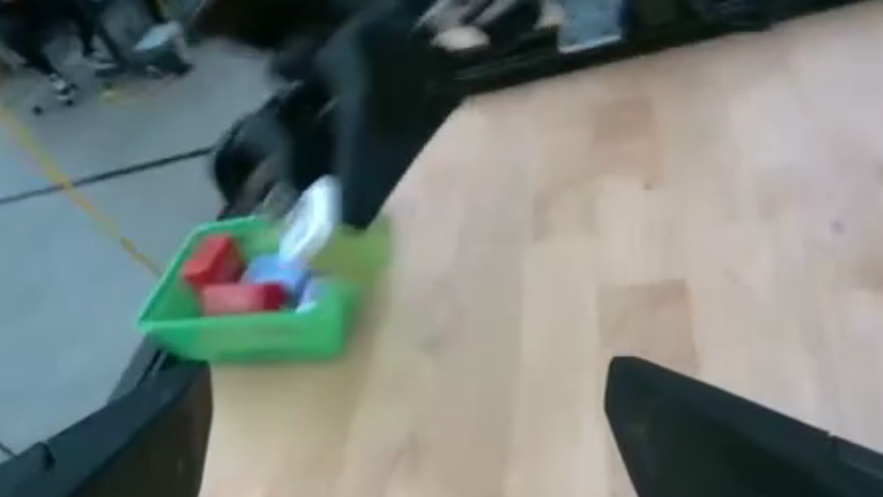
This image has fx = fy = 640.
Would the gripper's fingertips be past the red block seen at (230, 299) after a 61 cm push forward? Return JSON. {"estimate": true}
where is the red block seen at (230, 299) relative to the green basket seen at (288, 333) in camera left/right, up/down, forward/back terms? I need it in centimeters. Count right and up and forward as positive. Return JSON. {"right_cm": -4.4, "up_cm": 2.0, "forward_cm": 3.5}
